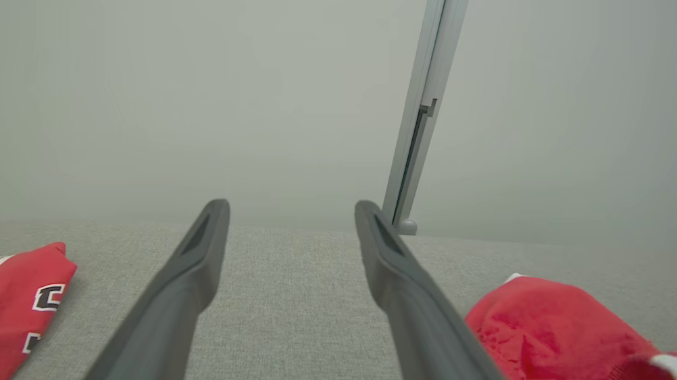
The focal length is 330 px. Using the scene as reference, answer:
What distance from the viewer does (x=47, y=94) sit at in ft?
1.759

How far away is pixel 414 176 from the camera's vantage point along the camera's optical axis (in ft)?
2.316

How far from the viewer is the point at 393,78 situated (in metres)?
0.616

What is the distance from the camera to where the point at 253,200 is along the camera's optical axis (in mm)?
675

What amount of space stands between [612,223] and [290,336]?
2.828ft

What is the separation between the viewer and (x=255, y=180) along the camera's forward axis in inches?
25.92

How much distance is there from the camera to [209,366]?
0.214 metres

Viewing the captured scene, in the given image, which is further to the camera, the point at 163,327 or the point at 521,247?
the point at 521,247

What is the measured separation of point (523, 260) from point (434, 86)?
0.356 m

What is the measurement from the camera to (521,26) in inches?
23.74

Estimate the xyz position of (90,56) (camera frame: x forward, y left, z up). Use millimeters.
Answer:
(524, 432, 235)

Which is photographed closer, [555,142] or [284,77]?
[284,77]

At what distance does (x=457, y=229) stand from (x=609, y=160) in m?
0.337

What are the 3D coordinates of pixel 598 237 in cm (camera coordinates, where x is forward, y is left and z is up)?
(81.6, -60.2, -11.0)

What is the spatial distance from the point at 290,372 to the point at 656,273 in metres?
0.476

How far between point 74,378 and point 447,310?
0.798 ft

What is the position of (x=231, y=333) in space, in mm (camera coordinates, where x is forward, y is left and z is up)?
(243, 81, -109)

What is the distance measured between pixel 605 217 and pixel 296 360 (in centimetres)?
84.8

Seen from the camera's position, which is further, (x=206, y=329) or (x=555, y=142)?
(x=555, y=142)

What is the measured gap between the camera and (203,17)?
0.529m

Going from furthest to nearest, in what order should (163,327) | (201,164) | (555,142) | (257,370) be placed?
(555,142) > (201,164) > (257,370) > (163,327)

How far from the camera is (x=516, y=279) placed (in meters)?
0.300

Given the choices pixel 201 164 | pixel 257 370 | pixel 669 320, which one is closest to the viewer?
pixel 257 370
